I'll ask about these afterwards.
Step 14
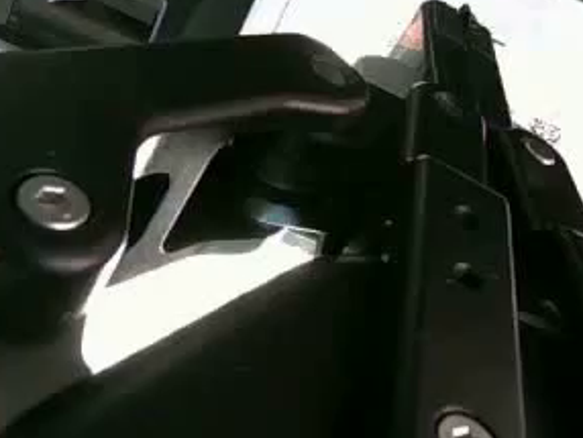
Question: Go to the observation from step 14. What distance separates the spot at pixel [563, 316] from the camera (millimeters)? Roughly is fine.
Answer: about 93 millimetres

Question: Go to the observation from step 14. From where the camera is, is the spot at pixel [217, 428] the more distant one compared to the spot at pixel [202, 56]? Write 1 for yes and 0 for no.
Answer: 0

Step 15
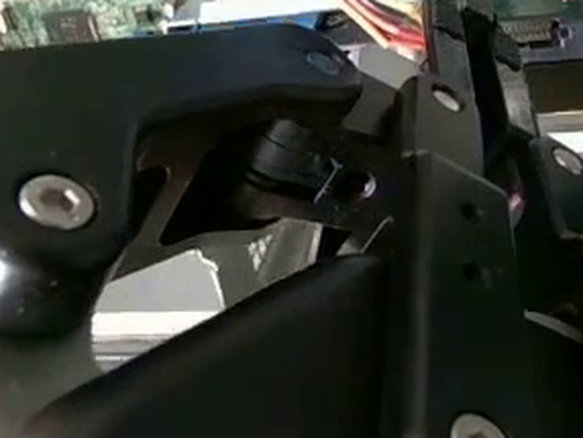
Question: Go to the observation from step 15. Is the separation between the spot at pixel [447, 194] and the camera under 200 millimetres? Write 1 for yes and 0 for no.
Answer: 1

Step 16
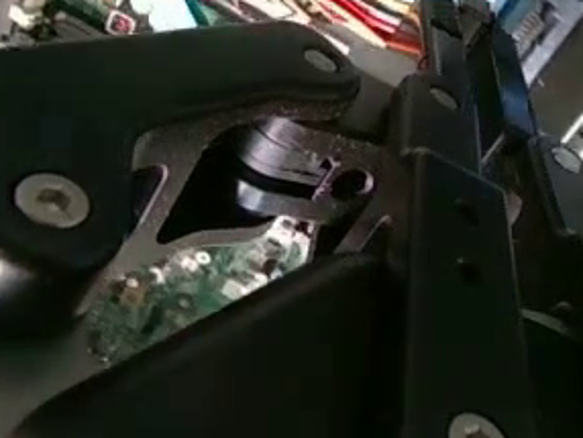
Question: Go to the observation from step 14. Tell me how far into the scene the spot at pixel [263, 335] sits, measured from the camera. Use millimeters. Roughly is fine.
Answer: about 79 millimetres

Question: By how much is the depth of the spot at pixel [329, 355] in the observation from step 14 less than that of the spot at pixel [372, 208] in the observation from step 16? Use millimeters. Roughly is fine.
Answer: 27 millimetres

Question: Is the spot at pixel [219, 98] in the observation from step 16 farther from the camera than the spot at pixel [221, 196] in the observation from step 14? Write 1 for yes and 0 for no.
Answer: 0

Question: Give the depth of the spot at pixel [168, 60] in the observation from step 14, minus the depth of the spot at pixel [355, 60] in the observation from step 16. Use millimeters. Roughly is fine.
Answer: -24 millimetres

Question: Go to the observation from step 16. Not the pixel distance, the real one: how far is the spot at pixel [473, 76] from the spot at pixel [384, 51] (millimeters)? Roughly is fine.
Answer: about 23 millimetres

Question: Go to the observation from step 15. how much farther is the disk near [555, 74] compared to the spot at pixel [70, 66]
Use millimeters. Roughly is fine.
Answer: about 83 millimetres

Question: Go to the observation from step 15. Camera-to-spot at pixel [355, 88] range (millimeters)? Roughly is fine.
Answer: about 115 millimetres

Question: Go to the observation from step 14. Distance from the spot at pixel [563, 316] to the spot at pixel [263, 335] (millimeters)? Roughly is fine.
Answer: about 37 millimetres

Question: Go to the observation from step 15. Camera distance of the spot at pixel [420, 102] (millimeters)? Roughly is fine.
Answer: about 116 millimetres

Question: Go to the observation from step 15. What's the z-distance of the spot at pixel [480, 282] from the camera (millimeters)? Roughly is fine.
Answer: about 85 millimetres

